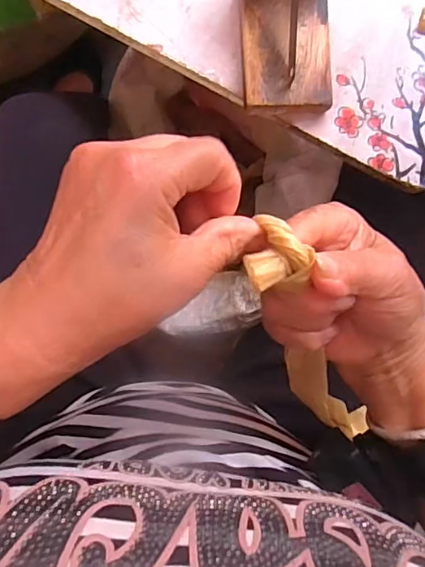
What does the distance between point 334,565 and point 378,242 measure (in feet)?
0.506

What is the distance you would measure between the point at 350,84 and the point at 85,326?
0.272 metres

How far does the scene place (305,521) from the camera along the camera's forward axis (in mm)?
207

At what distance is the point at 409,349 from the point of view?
0.275 meters

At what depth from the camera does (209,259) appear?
214 mm

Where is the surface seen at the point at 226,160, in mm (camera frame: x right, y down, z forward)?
(6, -54, 211)

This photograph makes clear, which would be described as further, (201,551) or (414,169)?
(414,169)

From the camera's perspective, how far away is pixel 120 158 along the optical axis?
18.4 cm

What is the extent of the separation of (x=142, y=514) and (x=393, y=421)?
164mm

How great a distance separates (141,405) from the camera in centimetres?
34.0

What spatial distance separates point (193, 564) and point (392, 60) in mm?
346

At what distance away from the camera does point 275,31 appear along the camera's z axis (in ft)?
1.072

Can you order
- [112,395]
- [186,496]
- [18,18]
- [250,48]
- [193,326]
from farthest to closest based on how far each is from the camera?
[18,18], [193,326], [112,395], [250,48], [186,496]

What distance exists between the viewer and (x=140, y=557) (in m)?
0.181

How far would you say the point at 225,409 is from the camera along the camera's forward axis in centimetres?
36.9

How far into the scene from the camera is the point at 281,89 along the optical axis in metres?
0.327

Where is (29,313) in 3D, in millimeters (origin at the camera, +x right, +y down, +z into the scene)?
(-73, 12, 199)

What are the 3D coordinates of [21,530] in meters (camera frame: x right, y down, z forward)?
(-0.069, 0.089, 0.185)

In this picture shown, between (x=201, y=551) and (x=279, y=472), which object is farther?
(x=279, y=472)

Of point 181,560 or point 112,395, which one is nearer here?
point 181,560

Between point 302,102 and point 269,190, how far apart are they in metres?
0.172

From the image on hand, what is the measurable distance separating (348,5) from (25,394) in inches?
13.56

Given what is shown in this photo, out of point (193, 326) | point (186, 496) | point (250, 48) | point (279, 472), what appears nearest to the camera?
point (186, 496)
